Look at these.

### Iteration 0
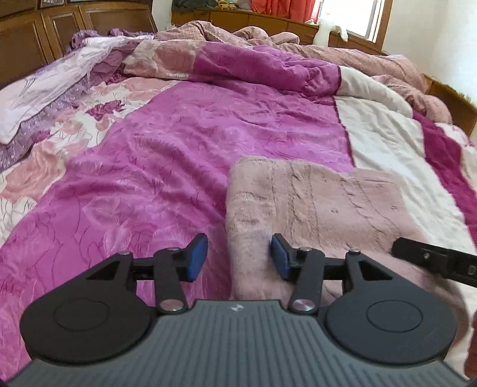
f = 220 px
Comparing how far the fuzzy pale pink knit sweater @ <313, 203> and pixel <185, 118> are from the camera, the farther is pixel <185, 118>.
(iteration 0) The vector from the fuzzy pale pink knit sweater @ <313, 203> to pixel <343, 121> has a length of 15.0 inches.
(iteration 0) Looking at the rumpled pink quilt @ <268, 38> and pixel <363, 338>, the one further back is the rumpled pink quilt @ <268, 38>.

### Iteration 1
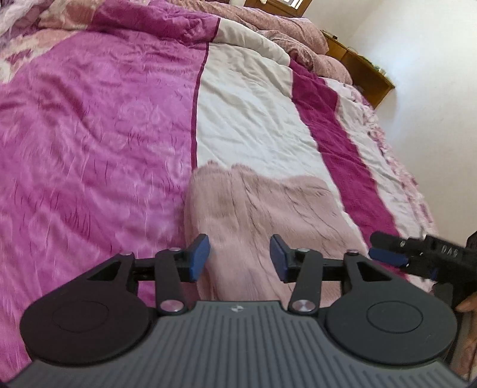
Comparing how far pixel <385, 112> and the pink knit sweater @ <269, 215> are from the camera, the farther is pixel <385, 112>.
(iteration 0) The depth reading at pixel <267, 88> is 19.7 inches.
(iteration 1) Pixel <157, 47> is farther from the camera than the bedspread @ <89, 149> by 9.8 inches.
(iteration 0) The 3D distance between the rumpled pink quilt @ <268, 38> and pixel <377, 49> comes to 76.3 inches.
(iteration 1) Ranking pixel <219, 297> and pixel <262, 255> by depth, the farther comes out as pixel <262, 255>.
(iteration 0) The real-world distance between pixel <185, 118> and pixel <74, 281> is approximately 13.8 inches.
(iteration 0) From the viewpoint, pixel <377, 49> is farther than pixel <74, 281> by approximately 68.9 inches.
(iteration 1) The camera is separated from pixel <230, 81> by 20.2 inches.
